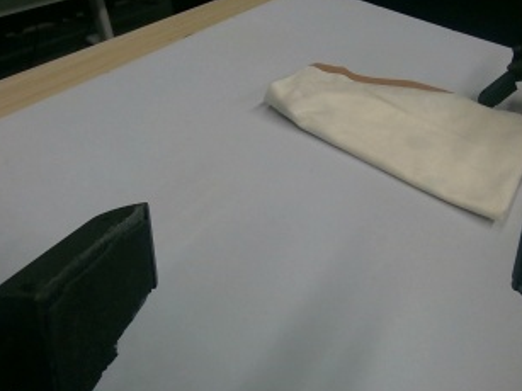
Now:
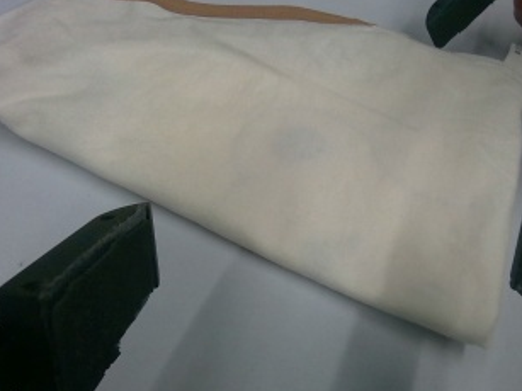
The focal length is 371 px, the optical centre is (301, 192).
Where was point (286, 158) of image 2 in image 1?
[413, 147]
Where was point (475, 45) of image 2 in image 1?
[508, 106]
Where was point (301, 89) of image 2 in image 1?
[417, 120]
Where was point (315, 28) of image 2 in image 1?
[423, 92]
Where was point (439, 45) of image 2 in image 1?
[487, 106]
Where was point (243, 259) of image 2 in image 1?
[397, 182]
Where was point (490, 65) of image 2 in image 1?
[515, 116]
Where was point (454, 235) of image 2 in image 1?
[490, 183]
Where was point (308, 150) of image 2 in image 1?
[422, 145]
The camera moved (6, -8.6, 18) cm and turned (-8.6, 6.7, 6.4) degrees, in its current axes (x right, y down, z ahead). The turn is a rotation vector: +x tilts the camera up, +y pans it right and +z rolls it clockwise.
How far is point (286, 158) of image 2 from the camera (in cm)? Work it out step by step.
Match in image 1: (413, 147)
Lens distortion: small
Corrected for the turn = (413, 147) rotated by (8.6, -6.7, -6.4) degrees = (361, 81)
Disparity in y = 81 - 158 = -77 px
Pixels from centre = 81 - 192 = -111 px
Depth = (focal length * move down - pixels from centre * move ahead) / disparity = (371 * (-8.6) - (-111) * 18) / (-77) = (-3190.6 - (-1998)) / (-77) = -1192.6 / (-77) = 15.5 cm
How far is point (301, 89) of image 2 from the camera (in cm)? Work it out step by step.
Match in image 1: (417, 120)
Lens distortion: small
Corrected for the turn = (417, 120) rotated by (8.6, -6.7, -6.4) degrees = (363, 53)
Disparity in x = 363 - 301 = 62 px
Pixels from centre = 363 - 301 = 62 px
Depth = (focal length * move right - pixels from centre * move ahead) / disparity = (371 * 6 - 62 * 18) / 62 = (2226 - 1116) / 62 = 1110 / 62 = 17.9 cm
